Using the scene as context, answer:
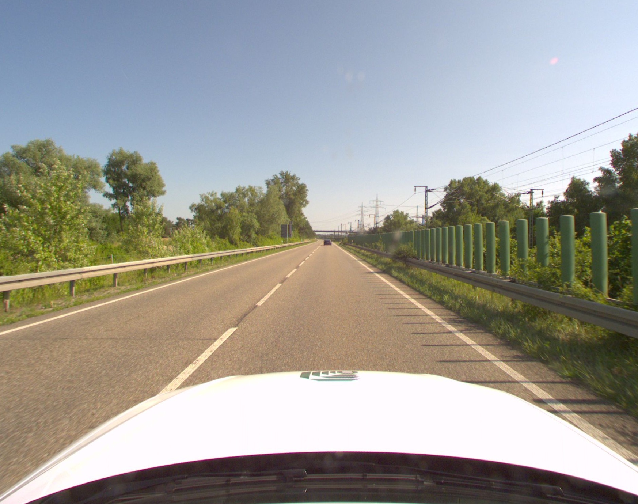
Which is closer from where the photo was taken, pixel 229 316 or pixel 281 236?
pixel 229 316

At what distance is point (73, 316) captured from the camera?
7252 millimetres

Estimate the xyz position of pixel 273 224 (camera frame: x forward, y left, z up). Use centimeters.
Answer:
(6642, 848, 507)

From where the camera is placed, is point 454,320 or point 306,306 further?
point 306,306

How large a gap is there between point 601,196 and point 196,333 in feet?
284

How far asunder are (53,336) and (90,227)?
8719mm

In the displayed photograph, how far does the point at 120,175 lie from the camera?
235 feet

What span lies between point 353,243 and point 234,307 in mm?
44396

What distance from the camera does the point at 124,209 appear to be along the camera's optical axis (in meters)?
72.0

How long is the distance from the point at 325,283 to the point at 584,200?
75.5 metres

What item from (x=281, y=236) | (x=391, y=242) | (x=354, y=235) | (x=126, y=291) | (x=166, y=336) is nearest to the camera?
(x=166, y=336)

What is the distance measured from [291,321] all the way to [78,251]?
10047mm

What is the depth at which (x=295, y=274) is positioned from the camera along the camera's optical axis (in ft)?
49.7

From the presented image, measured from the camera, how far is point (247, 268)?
1867 centimetres

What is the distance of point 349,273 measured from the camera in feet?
50.6

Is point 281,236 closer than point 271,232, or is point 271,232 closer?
point 271,232

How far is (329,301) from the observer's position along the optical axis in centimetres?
858

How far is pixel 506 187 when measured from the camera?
4287 centimetres

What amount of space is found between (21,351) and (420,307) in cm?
687

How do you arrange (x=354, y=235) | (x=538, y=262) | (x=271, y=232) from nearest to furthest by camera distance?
1. (x=538, y=262)
2. (x=354, y=235)
3. (x=271, y=232)

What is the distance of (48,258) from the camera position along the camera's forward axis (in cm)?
1130

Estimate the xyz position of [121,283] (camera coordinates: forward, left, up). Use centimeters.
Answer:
(1267, 699, -109)

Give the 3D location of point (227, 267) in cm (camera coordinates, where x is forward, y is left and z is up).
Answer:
(1927, 494, -79)
